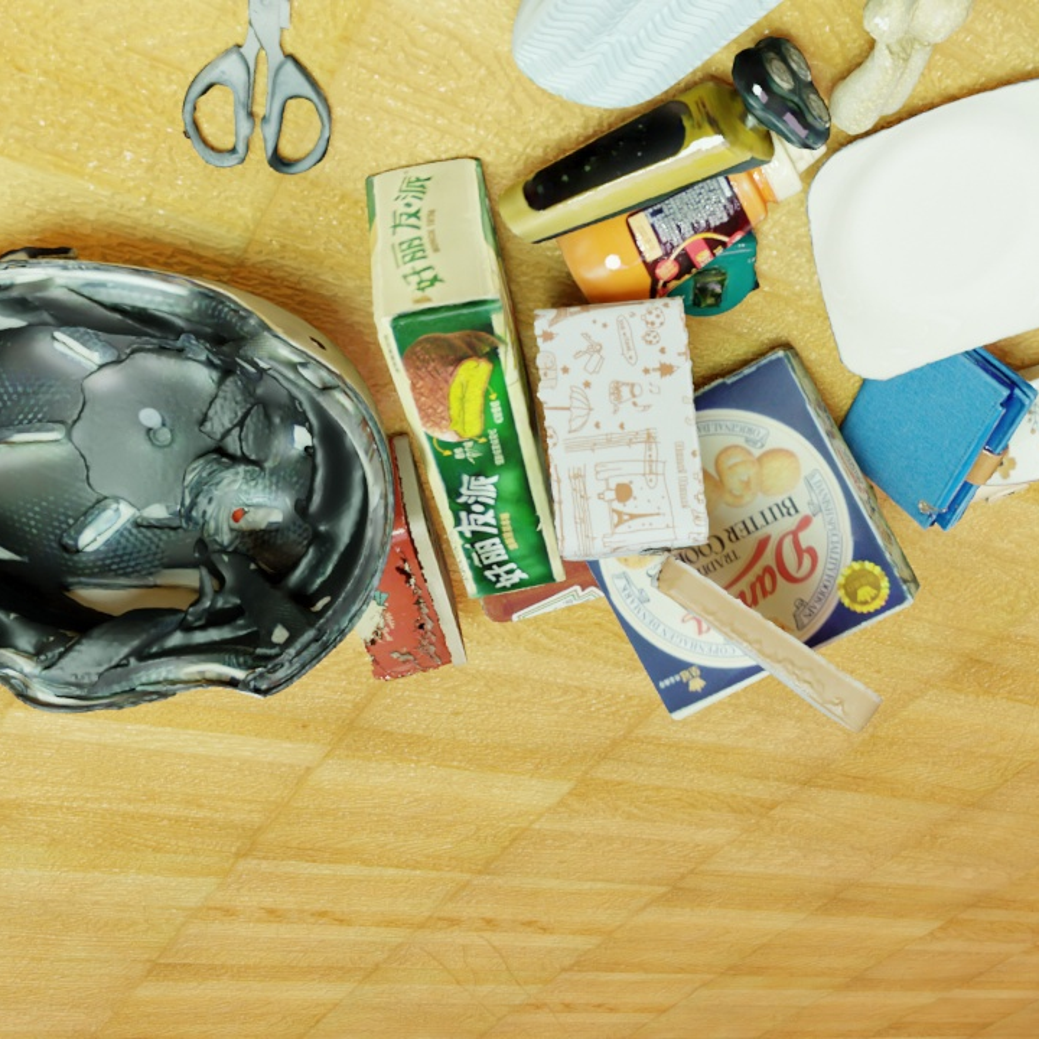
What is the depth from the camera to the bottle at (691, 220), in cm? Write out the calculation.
Edge pixels: (570, 271), (823, 152)
True size across the view: about 14.8 cm
Apparent size = sqrt((823 - 570)^2 + (271 - 152)^2) = 280 px
Focal length: about 1320 px
Distance = focal length * true size / apparent size = 1320 * 14.8 / 280 = 69.8 cm
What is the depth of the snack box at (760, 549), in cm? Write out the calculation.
Edge pixels: (695, 397), (870, 715)
True size across the view: about 23.4 cm
Apparent size = sqrt((870 - 695)^2 + (715 - 397)^2) = 363 px
Distance = focal length * true size / apparent size = 1320 * 23.4 / 363 = 85.1 cm
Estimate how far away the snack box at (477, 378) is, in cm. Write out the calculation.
Edge pixels: (413, 165), (505, 594)
True size across the view: about 24.5 cm
Apparent size = sqrt((505 - 413)^2 + (594 - 165)^2) = 439 px
Distance = focal length * true size / apparent size = 1320 * 24.5 / 439 = 73.7 cm
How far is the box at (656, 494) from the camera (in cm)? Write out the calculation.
Edge pixels: (628, 302), (850, 730)
True size across the view: about 26.7 cm
Apparent size = sqrt((850 - 628)^2 + (730 - 302)^2) = 482 px
Distance = focal length * true size / apparent size = 1320 * 26.7 / 482 = 73.1 cm
